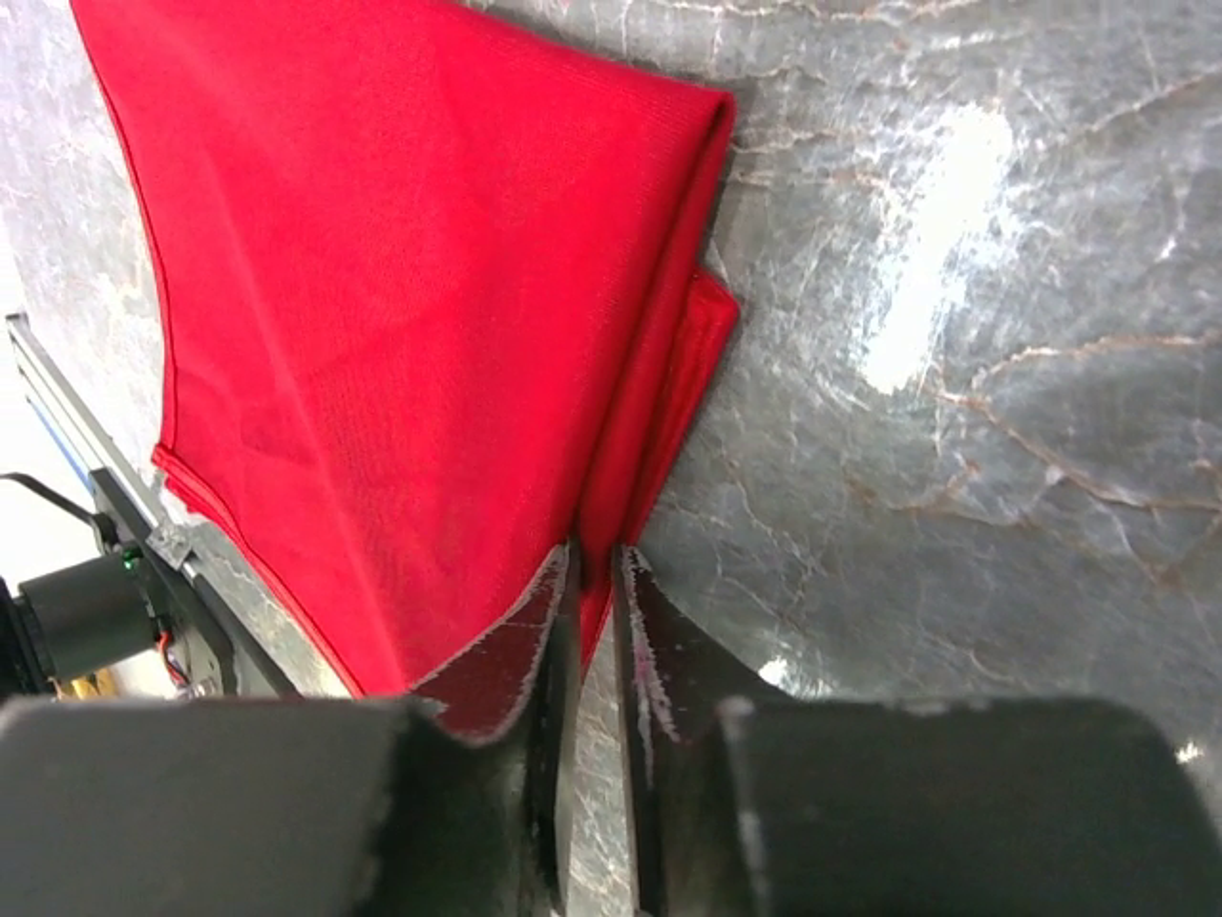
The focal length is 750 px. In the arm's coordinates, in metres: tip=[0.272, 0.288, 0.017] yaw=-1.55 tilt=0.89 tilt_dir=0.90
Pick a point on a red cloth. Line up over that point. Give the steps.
Red cloth: pixel (447, 329)
Where the gripper would land: (604, 561)
Error right in the image ≈ -0.050 m
Error up in the image ≈ 0.041 m
Image right, in the arm's axes = (cos(yaw), sin(yaw)) = (cos(-1.55), sin(-1.55)) = (0.021, -1.000)
Image up, in the arm's axes = (-sin(yaw), cos(yaw)) = (1.000, 0.021)
Move = error right · image right + error up · image up = -0.050 · (0.021, -1.000) + 0.041 · (1.000, 0.021) = (0.040, 0.051) m
Goal = tip + move = (0.272, 0.288) + (0.040, 0.051) = (0.312, 0.339) m
Distance to move = √(0.040² + 0.051²) = 0.065 m
Lined up before moving (within 0.02 m)? 0.065 ≥ 0.02, so no
